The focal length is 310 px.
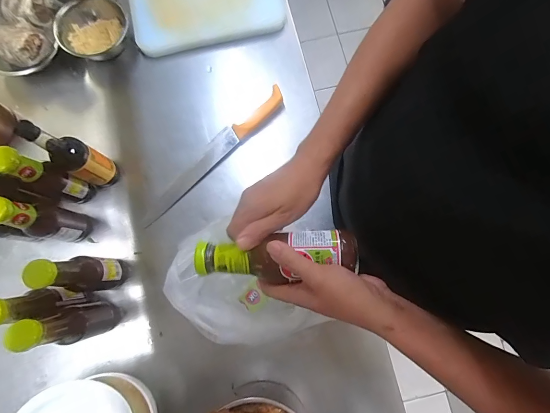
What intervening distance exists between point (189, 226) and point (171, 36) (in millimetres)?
630

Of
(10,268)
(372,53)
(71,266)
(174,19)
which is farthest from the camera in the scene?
(174,19)

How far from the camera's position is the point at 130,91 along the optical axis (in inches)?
27.72

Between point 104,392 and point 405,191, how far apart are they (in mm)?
580

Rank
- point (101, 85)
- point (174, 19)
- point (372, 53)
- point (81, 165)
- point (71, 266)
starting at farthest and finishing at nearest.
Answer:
point (174, 19)
point (101, 85)
point (81, 165)
point (71, 266)
point (372, 53)

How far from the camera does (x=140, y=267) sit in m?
0.633

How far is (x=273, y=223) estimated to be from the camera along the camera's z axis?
13.72 inches

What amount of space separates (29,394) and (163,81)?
2.160 feet

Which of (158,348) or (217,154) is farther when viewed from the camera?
(217,154)

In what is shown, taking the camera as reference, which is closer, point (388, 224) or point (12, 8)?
point (388, 224)

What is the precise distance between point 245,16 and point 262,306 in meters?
0.881

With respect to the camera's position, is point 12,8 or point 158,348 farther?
point 12,8

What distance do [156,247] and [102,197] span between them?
0.164m

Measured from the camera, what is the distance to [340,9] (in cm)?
173.7

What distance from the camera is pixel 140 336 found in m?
0.671

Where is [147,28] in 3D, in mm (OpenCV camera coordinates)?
(-359, -506, 901)

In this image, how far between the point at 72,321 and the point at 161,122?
0.417 meters

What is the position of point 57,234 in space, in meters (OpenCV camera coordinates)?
(-0.395, 0.051, 0.586)

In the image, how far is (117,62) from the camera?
736 mm

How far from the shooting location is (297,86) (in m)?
0.730

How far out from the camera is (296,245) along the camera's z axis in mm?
349

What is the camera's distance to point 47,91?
73.0 cm

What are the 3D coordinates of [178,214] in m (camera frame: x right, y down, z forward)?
(-0.198, 0.018, 0.653)
